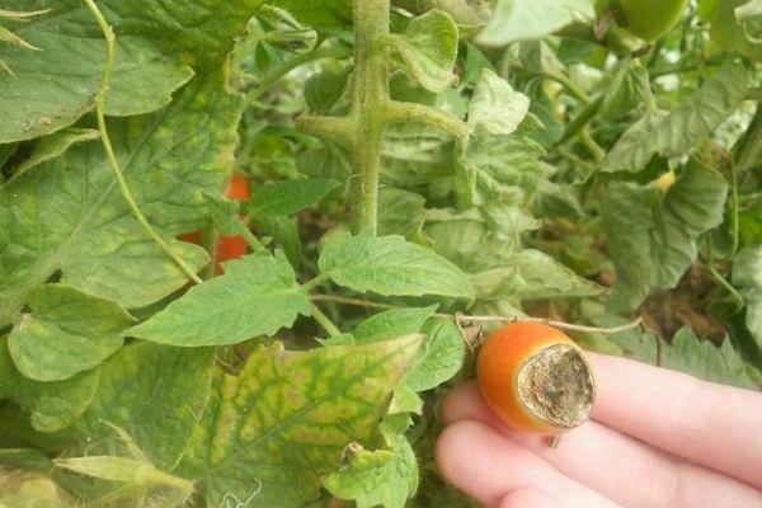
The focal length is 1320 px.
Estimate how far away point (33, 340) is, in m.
0.37
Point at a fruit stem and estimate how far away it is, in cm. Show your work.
Pixel: (485, 319)
Endpoints: (310, 296), (635, 327)
Size in pixels = √((635 − 310)² + (327 − 296)²) = 326 px
Actual size ≈ 10.3 cm
Distance = focal length × actual size / size in pixels = 1320 × 10.3 / 326 = 41.7 cm
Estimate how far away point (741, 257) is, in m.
0.49
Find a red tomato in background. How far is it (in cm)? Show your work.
Pixel: (222, 240)
Endpoints: (215, 274), (240, 174)
Size in pixels = √((240 − 215)² + (274 − 174)²) = 103 px
Actual size ≈ 3.5 cm
Distance = focal length × actual size / size in pixels = 1320 × 3.5 / 103 = 44.9 cm
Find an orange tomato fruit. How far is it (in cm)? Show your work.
Pixel: (535, 379)
Endpoints: (485, 340), (587, 418)
Size in pixels = √((587 − 485)² + (418 − 340)²) = 128 px
Actual size ≈ 4.0 cm
Distance = focal length × actual size / size in pixels = 1320 × 4.0 / 128 = 41.2 cm
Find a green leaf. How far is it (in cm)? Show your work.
Pixel: (231, 305)
Endpoints: (126, 334), (296, 283)
Size in pixels = √((296 − 126)² + (334 − 283)²) = 177 px
Actual size ≈ 4.7 cm
Distance = focal length × actual size / size in pixels = 1320 × 4.7 / 177 = 35.1 cm
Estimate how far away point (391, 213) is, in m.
0.43
